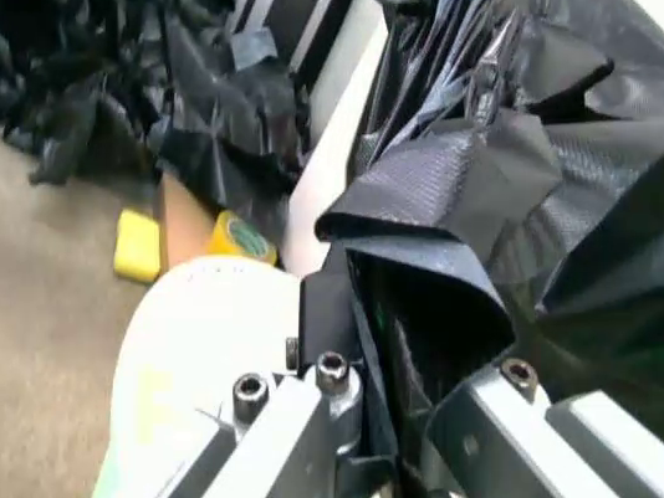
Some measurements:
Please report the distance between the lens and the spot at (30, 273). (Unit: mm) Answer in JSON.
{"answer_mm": 518}

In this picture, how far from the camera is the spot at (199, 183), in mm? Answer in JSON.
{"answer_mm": 779}

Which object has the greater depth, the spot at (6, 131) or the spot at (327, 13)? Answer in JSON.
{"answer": "spot at (327, 13)"}

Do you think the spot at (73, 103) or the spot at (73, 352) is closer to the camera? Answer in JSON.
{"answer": "spot at (73, 352)"}

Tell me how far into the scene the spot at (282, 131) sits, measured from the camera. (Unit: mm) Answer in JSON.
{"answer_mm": 944}

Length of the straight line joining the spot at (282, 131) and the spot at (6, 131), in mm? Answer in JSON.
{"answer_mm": 527}

